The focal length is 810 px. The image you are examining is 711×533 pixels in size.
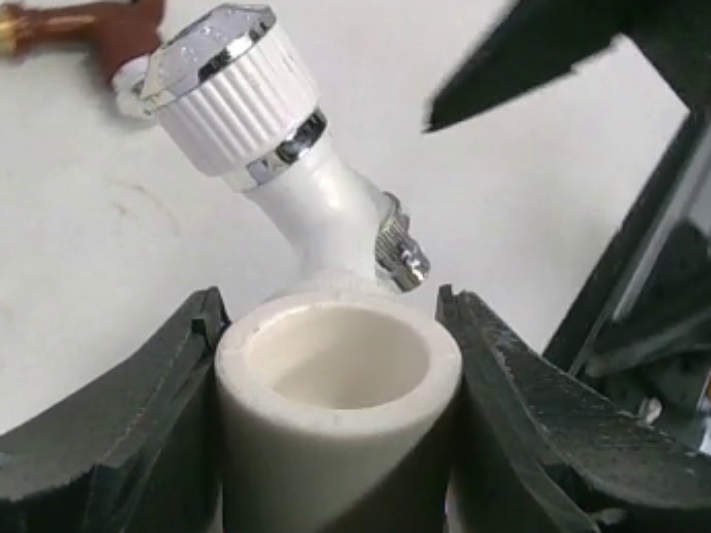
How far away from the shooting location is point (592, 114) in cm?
64.5

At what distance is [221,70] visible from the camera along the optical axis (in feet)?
0.579

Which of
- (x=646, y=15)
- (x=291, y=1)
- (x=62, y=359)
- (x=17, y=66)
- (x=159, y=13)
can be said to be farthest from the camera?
(x=291, y=1)

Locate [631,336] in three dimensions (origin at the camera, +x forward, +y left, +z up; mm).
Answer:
(216, -73, -18)

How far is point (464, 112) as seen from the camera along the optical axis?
0.855 ft

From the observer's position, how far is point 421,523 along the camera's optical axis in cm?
11.4

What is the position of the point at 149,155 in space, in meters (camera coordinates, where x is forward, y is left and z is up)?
(0.430, 0.111, 0.060)

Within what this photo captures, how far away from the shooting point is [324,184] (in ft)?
0.647

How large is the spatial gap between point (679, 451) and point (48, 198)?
1.203ft

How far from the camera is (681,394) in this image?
550 mm

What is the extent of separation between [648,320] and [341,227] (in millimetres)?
85

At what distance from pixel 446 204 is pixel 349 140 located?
77mm

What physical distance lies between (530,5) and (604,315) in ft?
1.175

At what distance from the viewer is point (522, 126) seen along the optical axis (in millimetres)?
596

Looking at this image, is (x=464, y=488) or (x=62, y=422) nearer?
(x=62, y=422)

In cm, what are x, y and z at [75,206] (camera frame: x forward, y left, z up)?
(39.8, 13.9, 3.0)

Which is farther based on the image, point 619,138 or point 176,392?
point 619,138

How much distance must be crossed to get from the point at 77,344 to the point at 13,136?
0.110 metres

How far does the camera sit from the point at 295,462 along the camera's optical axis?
10.3cm

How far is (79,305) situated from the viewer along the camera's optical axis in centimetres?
38.2

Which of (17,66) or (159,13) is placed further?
(159,13)

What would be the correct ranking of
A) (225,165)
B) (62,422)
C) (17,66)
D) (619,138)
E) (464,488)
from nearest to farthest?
(62,422) → (464,488) → (225,165) → (17,66) → (619,138)

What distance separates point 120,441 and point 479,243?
0.462 meters
